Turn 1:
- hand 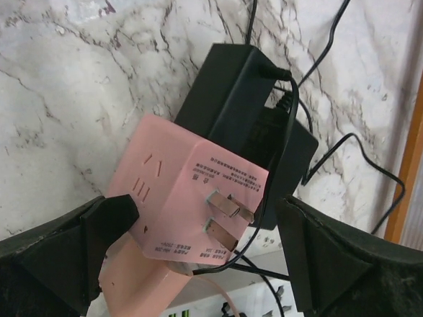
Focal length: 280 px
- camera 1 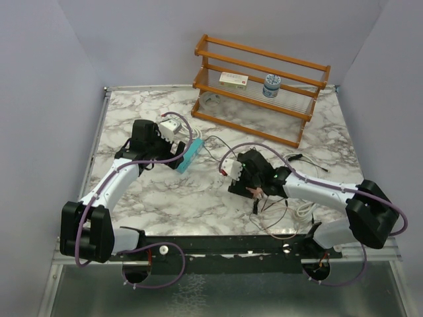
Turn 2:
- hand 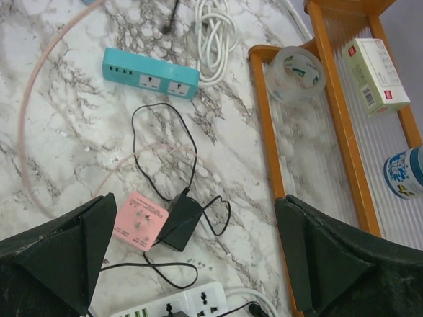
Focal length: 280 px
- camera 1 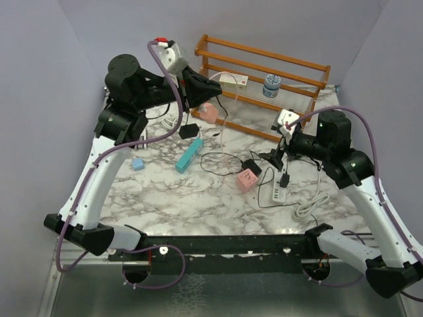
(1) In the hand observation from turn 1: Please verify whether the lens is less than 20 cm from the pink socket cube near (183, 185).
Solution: yes
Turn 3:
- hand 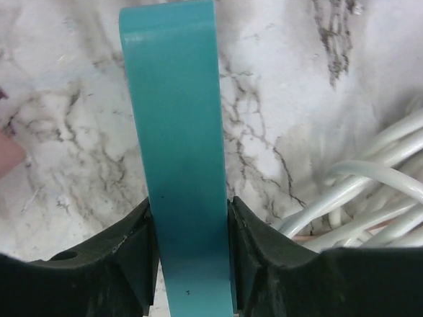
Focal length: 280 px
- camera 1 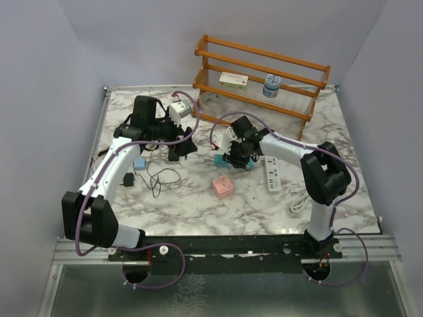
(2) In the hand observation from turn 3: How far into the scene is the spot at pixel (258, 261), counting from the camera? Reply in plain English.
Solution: The distance from the camera to the spot at pixel (258, 261) comes out to 6.6 cm.
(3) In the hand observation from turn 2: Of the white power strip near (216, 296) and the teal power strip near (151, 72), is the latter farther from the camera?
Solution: yes
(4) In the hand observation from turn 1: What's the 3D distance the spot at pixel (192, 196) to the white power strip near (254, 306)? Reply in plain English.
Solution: The real-world distance between the spot at pixel (192, 196) and the white power strip near (254, 306) is approximately 14.5 cm.
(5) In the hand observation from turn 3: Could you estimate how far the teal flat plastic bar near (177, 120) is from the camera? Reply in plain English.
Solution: The camera is separated from the teal flat plastic bar near (177, 120) by 9.8 cm.
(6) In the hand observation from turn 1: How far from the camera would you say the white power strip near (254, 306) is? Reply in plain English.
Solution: The z-distance from the camera to the white power strip near (254, 306) is 22.0 cm.
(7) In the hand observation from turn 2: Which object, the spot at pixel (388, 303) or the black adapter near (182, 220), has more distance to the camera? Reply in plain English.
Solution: Between the black adapter near (182, 220) and the spot at pixel (388, 303), the one that lies farther from the camera is the black adapter near (182, 220).
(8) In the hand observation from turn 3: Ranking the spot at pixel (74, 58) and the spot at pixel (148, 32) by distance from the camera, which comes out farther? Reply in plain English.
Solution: For the spot at pixel (74, 58) versus the spot at pixel (148, 32), the deeper object is the spot at pixel (74, 58).
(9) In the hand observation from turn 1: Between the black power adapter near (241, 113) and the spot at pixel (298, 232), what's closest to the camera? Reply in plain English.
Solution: Comparing the black power adapter near (241, 113) and the spot at pixel (298, 232), the smaller distance from the camera belongs to the spot at pixel (298, 232).
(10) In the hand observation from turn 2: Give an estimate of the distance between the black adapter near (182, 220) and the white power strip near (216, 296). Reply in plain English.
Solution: Between the black adapter near (182, 220) and the white power strip near (216, 296), the distance is 11.8 cm.
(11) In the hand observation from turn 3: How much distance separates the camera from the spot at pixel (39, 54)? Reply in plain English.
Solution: The spot at pixel (39, 54) sits 12.9 cm from the camera.
